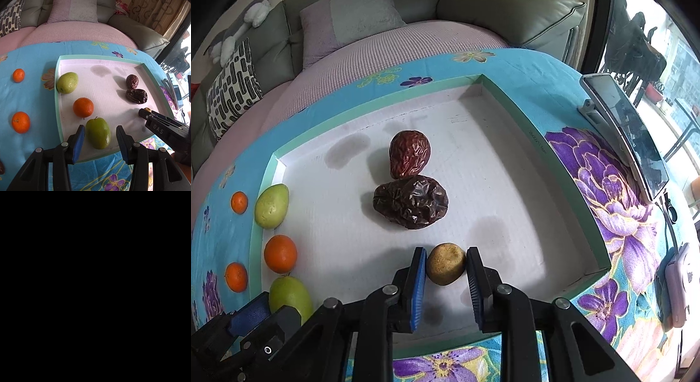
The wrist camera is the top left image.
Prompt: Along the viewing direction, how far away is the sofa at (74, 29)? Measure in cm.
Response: ~38.7 cm.

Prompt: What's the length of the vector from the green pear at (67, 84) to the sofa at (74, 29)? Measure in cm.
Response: ~42.3 cm.

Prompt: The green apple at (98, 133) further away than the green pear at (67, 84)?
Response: Nope.

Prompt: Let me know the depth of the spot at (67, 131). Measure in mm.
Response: ~140 mm.

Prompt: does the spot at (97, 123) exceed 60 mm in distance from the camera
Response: Yep.

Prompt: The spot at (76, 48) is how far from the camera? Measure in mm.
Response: ~279 mm.

